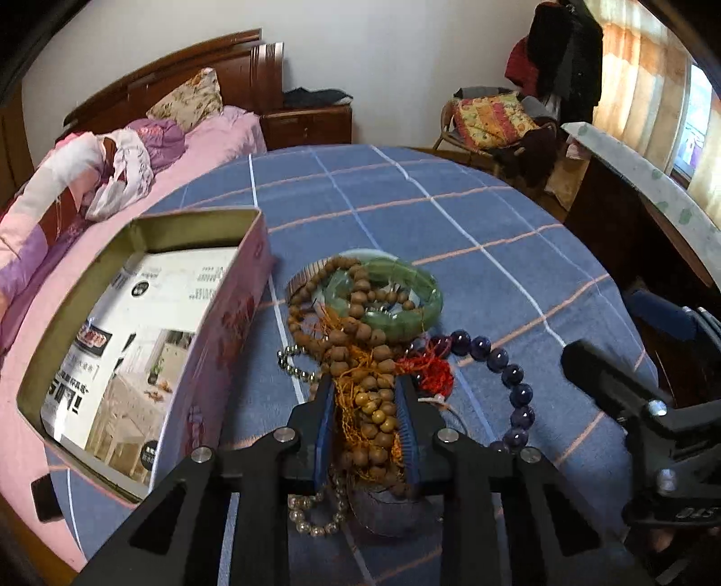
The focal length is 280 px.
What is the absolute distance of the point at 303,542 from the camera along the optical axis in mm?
93

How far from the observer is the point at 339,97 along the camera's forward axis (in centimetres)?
134.2

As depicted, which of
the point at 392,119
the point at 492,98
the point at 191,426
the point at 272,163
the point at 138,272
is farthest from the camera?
the point at 392,119

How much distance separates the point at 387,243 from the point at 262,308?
11.7 cm

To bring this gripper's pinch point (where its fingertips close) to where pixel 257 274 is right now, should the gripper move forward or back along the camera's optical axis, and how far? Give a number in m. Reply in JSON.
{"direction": "forward", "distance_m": 0.043}

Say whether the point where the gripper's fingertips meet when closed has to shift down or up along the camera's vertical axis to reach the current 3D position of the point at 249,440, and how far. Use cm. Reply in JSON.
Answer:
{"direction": "down", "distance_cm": 3.3}

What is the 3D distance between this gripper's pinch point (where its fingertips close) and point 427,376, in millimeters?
35

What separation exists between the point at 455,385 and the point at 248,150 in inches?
53.21

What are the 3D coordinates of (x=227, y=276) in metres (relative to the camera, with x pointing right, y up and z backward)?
(-0.071, 0.018, -0.132)

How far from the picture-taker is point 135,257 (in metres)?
0.194

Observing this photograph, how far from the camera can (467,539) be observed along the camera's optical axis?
0.040 meters

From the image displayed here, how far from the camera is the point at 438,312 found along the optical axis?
0.149 metres

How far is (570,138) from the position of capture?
0.772m

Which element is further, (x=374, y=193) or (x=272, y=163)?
(x=272, y=163)

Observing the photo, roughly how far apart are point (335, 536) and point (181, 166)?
115.1cm

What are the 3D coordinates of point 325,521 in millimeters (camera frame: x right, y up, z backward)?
(-18, -99, -102)

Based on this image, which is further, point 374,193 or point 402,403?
point 374,193

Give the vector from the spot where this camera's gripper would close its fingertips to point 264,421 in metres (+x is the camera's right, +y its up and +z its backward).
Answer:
(-0.053, -0.024, -0.004)

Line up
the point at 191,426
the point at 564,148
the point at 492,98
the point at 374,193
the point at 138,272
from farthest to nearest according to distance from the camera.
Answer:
the point at 492,98 → the point at 564,148 → the point at 374,193 → the point at 138,272 → the point at 191,426

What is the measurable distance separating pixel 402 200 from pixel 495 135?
4.026 feet

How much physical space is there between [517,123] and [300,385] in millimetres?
1498

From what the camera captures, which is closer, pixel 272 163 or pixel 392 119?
pixel 272 163

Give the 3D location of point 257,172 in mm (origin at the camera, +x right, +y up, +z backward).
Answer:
(-136, 178, -307)

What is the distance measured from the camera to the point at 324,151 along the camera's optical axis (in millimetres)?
355

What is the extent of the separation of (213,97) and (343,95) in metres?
0.802

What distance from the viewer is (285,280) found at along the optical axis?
0.202 meters

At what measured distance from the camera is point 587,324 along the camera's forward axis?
177mm
